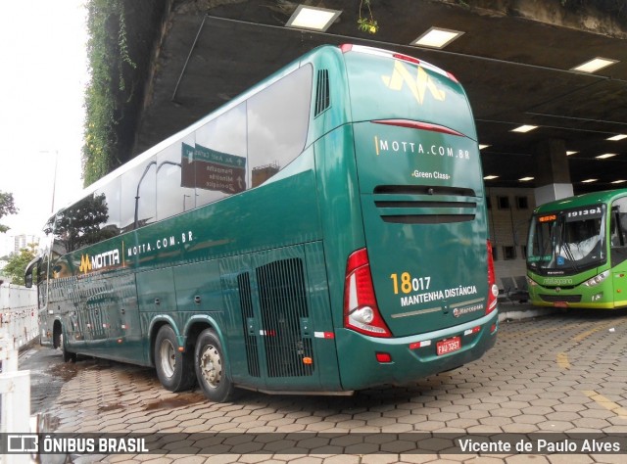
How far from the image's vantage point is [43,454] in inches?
187

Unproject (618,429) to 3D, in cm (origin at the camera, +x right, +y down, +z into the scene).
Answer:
(259, 167, 398)

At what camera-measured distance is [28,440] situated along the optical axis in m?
3.03

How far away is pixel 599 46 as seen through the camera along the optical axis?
8.93 metres

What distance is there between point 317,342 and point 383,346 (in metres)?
0.65

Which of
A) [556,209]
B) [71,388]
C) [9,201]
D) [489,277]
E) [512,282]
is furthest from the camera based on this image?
[9,201]

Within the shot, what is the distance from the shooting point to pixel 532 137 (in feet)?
50.4

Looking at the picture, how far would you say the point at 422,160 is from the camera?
4.96 m

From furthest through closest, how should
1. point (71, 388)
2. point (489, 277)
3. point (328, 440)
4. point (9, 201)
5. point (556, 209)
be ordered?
1. point (9, 201)
2. point (556, 209)
3. point (71, 388)
4. point (489, 277)
5. point (328, 440)

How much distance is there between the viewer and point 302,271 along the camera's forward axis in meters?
4.75

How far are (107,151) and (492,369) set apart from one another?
430 inches

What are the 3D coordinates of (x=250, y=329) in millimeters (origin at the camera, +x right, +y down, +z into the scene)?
(-723, 1116, 5375)

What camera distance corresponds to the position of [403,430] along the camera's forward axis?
4418 mm

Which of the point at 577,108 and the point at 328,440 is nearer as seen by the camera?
the point at 328,440

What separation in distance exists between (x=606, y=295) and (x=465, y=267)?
7.51 m

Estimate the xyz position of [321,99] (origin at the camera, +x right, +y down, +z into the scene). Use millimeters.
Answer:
(83, -1328, 4695)

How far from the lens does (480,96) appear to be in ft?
37.3

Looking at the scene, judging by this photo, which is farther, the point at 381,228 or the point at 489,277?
the point at 489,277

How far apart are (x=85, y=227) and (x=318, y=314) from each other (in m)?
7.05

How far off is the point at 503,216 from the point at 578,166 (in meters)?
4.01

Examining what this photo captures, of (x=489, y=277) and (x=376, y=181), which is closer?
(x=376, y=181)

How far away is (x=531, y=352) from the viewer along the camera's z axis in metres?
7.68

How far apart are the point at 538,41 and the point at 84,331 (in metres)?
10.6
